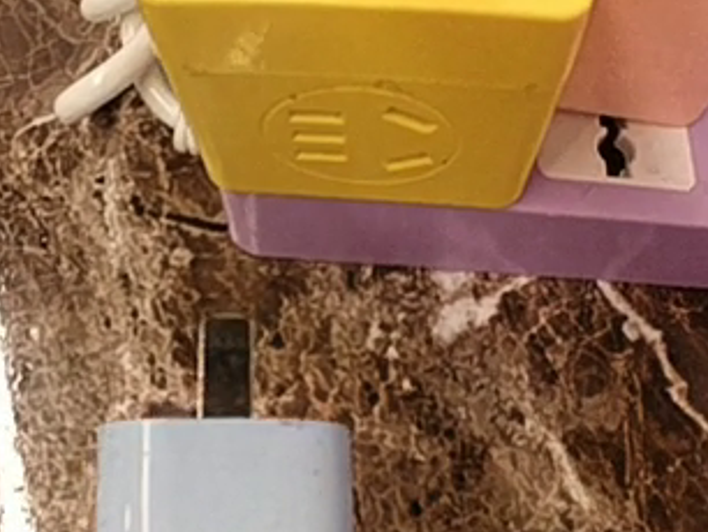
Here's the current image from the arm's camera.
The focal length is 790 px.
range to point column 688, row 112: 14.9 centimeters
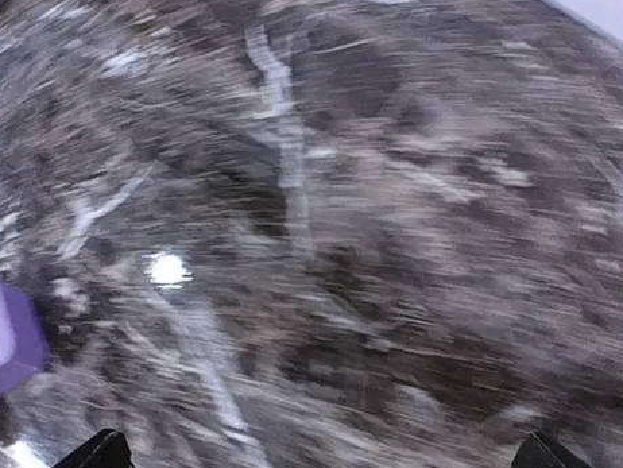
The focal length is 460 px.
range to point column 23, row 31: 29.8 centimeters
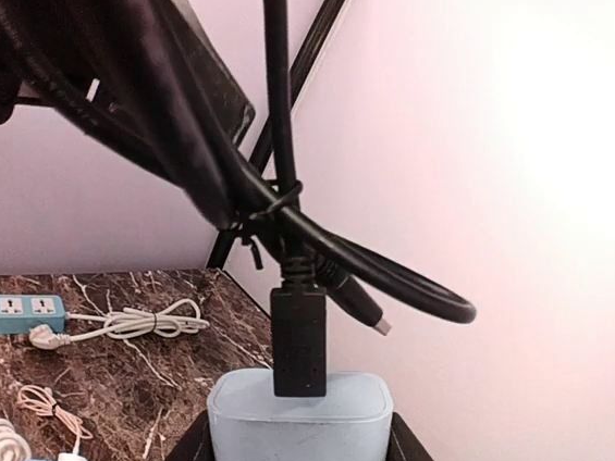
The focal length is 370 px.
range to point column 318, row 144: 74.4 centimeters
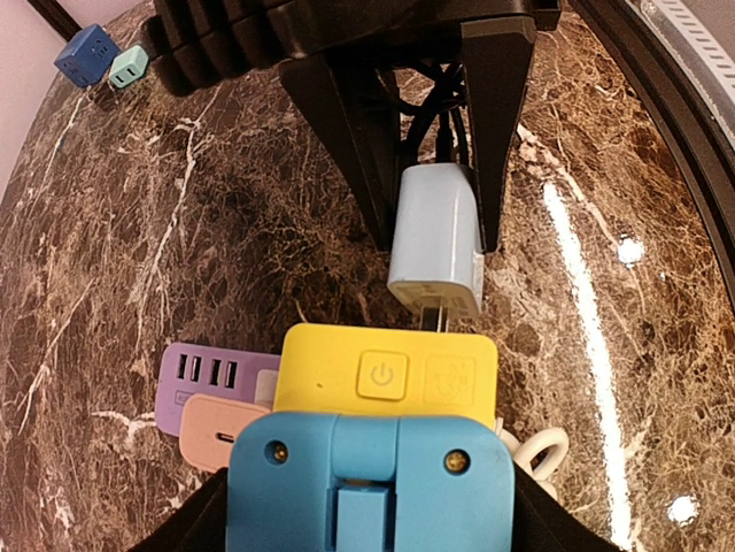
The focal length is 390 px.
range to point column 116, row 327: 24.5 centimeters
